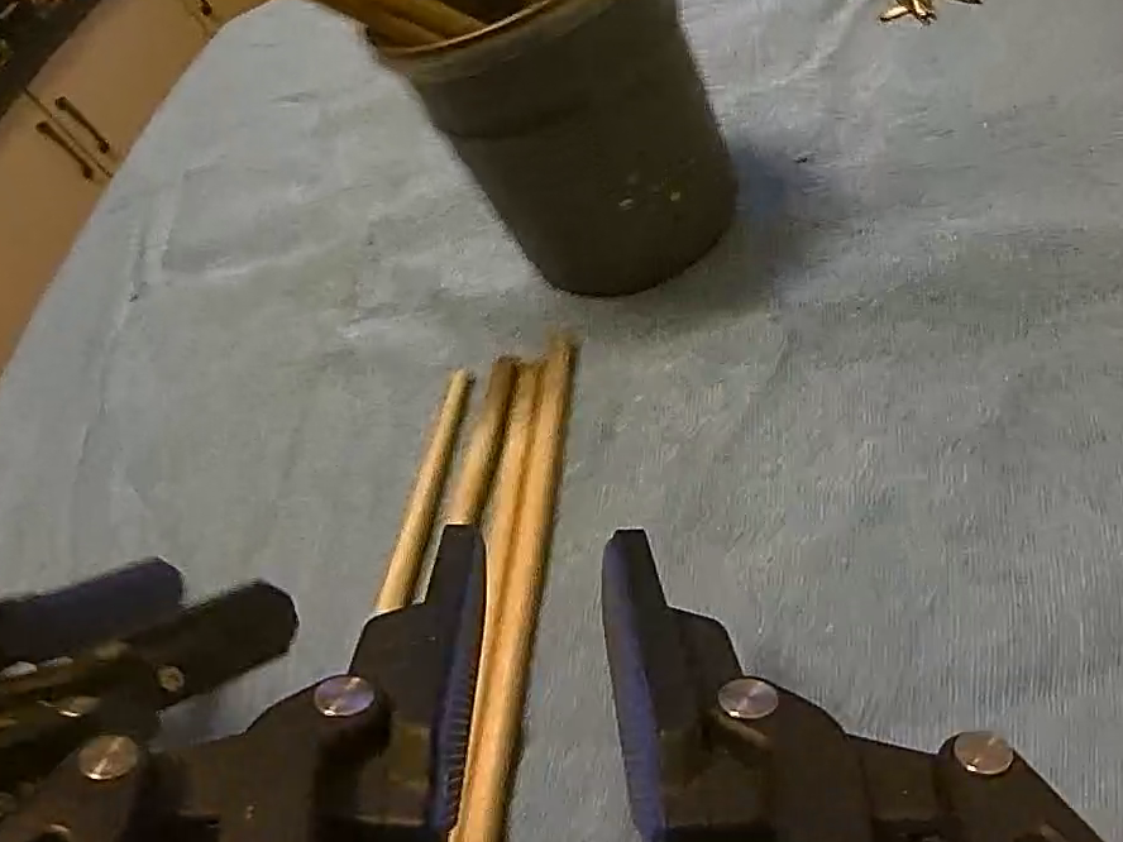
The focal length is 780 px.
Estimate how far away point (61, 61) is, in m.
1.009
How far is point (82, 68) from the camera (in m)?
1.047
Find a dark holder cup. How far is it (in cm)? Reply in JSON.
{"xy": [574, 105], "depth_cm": 17.8}
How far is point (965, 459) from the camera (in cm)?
15.7
